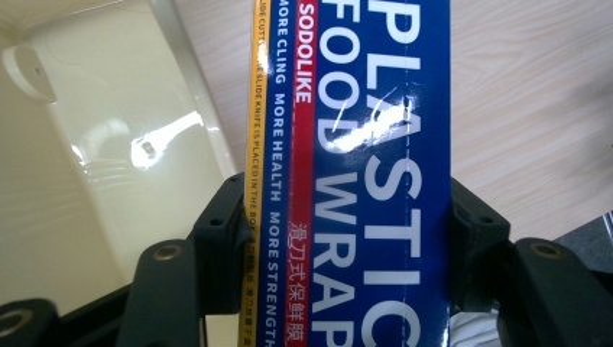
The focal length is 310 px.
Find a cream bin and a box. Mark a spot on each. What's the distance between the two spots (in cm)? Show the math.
Cream bin: at (109, 158), depth ≈ 30.4 cm
Box: at (354, 166), depth ≈ 8.2 cm
Offset across the image ≈ 20.5 cm
Depth offset = 30.4 − 8.2 = 22.2 cm
Straight-line distance = √(offset across the image² + depth offset²) = √(20.5² + 22.2²) = 30.2 cm
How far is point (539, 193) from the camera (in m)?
0.391
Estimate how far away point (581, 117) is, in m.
0.395
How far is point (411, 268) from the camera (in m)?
0.081
